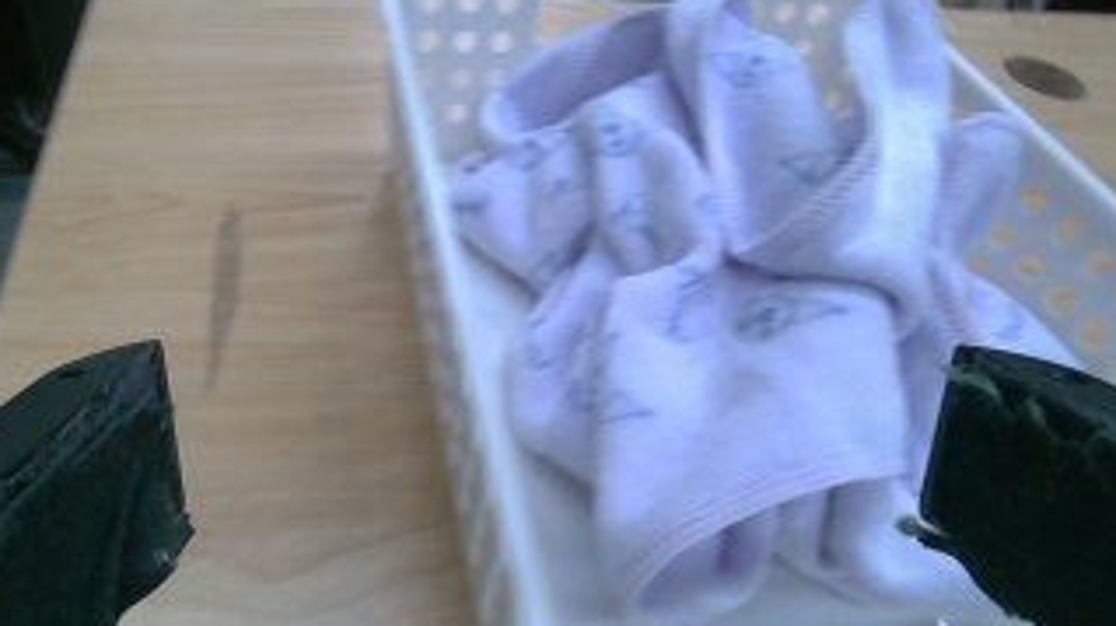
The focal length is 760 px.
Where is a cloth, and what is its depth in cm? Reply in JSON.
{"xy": [725, 229], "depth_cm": 23.1}
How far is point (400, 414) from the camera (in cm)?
24.4
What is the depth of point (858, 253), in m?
0.195
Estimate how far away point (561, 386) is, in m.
0.226
